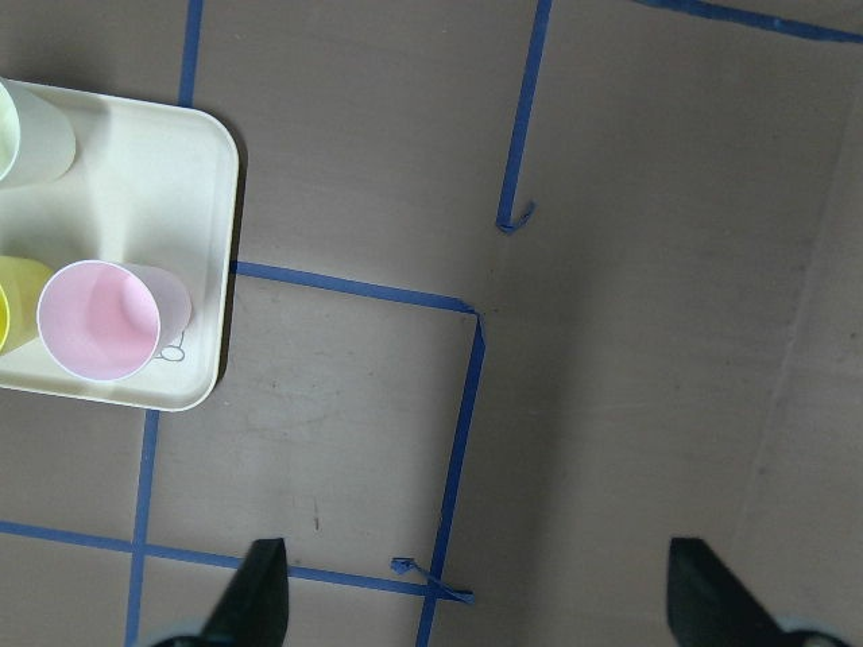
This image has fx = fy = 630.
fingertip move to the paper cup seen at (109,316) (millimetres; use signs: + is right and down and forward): (-251, -31, 299)
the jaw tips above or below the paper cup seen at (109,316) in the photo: below
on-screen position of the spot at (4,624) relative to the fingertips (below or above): below
